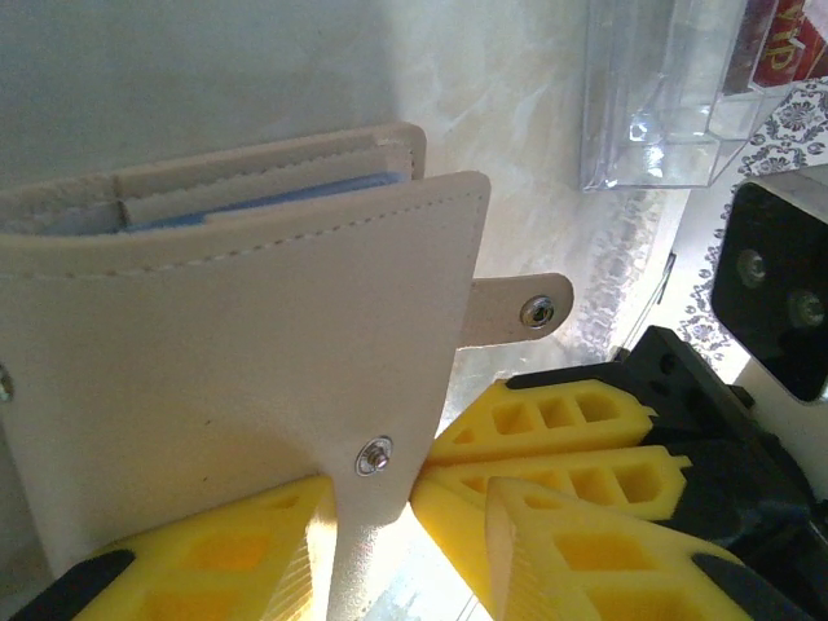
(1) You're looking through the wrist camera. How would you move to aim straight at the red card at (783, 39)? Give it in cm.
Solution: right: 15.2 centimeters and up: 8.3 centimeters
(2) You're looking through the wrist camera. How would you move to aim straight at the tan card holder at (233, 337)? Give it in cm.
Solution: left: 2.2 centimeters and up: 4.2 centimeters
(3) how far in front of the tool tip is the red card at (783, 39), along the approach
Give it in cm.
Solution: 16.5 centimeters
